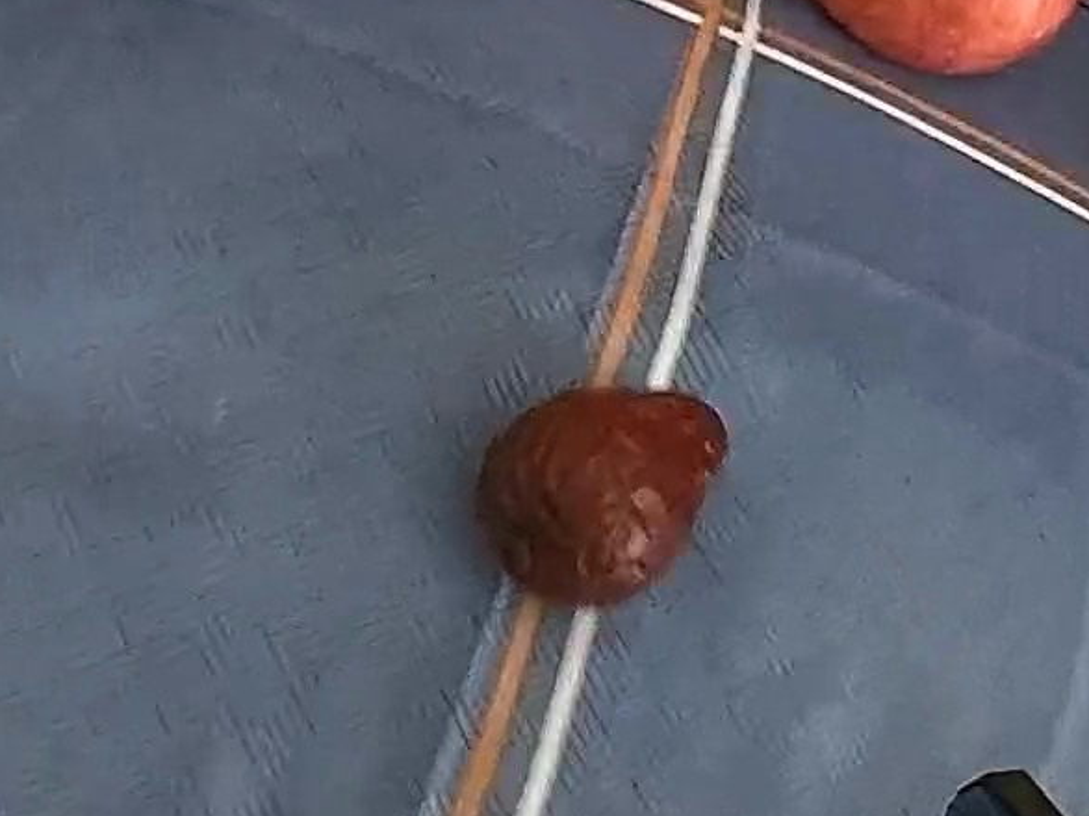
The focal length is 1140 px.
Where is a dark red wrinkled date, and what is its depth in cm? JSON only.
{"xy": [598, 492], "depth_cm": 17.3}
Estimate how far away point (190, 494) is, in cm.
18.6
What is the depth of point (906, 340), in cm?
22.0
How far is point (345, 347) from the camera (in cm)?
20.0
